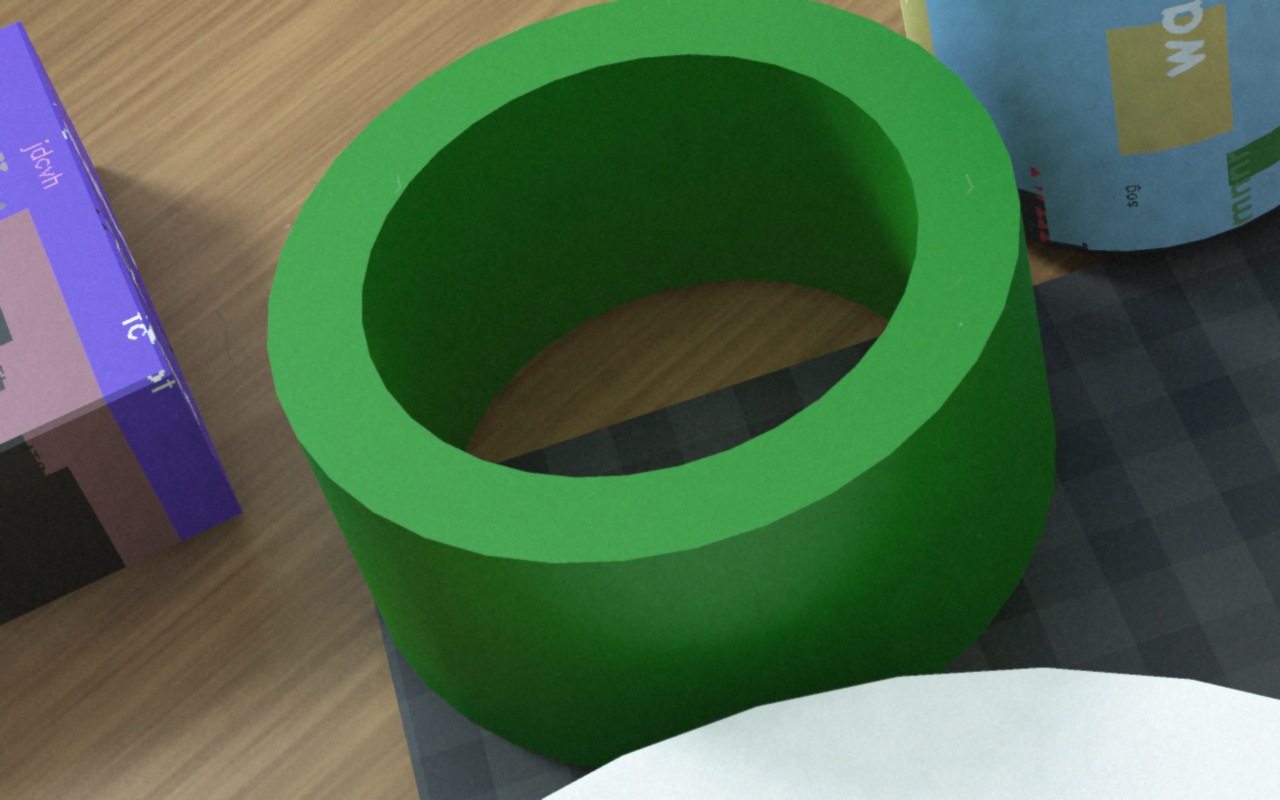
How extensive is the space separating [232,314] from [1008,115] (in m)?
0.133

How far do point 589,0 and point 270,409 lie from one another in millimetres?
98

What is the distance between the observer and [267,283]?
46.0cm

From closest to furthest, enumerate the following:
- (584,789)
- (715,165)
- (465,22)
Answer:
(584,789) < (715,165) < (465,22)

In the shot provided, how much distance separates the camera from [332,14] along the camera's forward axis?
500mm

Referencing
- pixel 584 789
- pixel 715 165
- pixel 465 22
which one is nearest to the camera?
pixel 584 789

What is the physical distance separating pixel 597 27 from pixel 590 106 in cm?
1.1

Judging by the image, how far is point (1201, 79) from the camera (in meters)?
0.391

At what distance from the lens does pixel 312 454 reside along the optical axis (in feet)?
1.200

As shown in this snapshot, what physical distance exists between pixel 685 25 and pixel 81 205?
9.8 cm

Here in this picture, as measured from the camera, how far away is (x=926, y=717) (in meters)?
0.351

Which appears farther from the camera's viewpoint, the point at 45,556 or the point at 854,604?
the point at 45,556

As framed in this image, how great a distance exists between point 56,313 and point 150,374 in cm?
2.2

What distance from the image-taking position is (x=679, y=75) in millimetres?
403

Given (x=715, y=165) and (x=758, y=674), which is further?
(x=715, y=165)

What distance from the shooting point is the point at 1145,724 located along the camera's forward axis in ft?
1.129

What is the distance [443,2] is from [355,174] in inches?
4.13

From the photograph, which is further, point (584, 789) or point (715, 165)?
point (715, 165)

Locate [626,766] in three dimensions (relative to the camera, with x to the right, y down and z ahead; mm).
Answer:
(-2, 46, 354)

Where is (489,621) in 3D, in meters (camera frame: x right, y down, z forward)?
(-0.019, 0.028, 0.363)

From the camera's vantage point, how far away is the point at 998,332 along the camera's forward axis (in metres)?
0.357

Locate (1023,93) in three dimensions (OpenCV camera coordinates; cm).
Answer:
(5.4, -4.3, 39.8)

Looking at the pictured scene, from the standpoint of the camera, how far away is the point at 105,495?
41.4 centimetres
